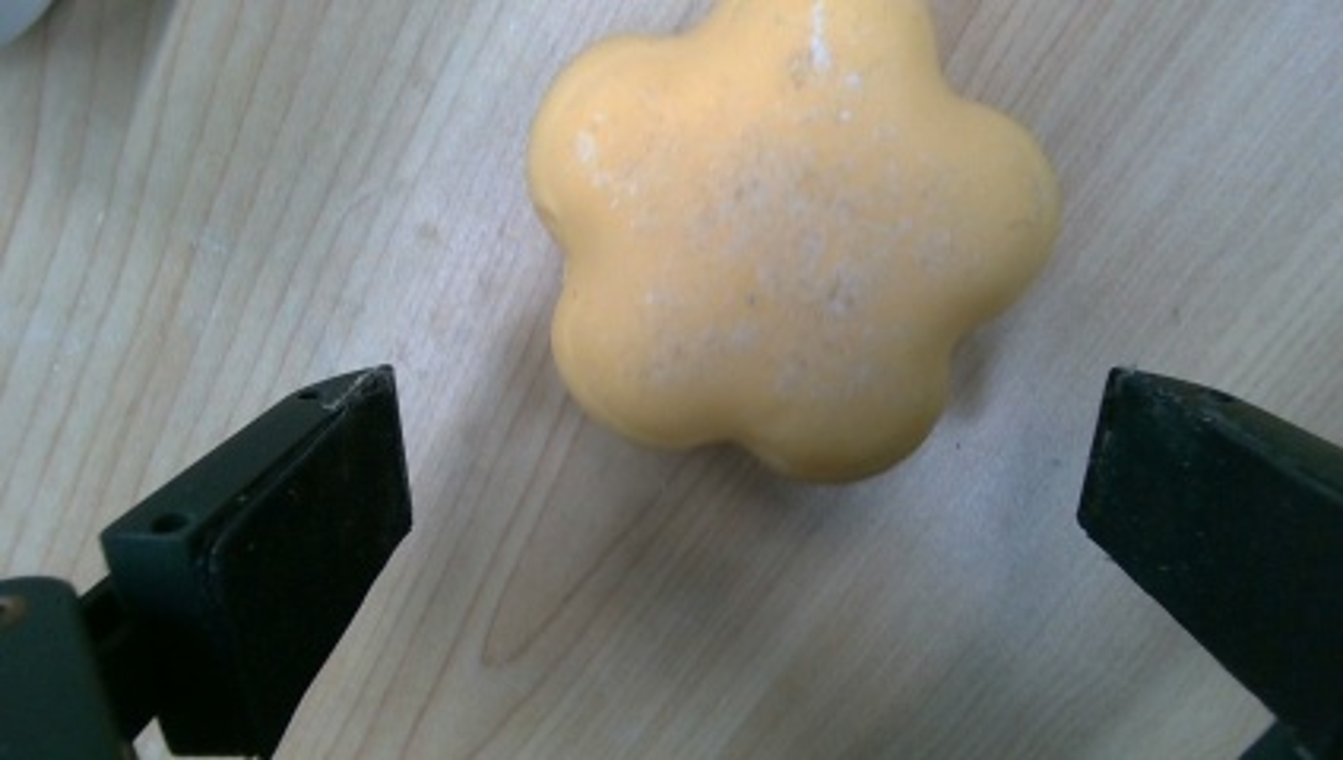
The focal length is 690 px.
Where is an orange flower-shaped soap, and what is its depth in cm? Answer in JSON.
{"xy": [799, 210], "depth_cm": 7.3}
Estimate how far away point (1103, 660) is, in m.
0.123
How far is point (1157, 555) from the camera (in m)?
0.078
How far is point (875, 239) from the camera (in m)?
0.082
